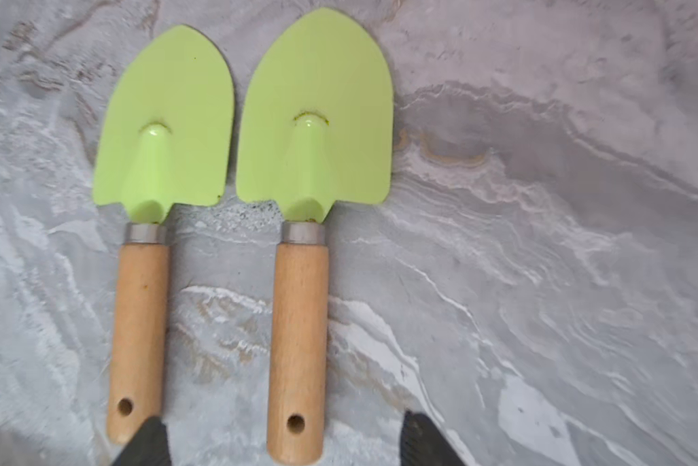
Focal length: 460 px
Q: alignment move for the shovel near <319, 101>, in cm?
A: 1.1 centimeters to the right / 2.8 centimeters up
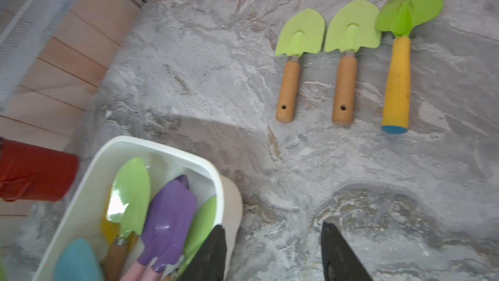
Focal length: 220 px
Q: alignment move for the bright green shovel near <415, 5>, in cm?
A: 16.2 centimeters to the right / 7.6 centimeters up
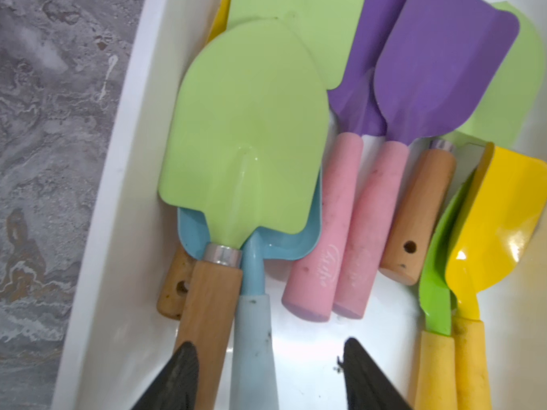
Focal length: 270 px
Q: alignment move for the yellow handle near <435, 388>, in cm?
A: 9.5 centimeters to the right / 7.2 centimeters down
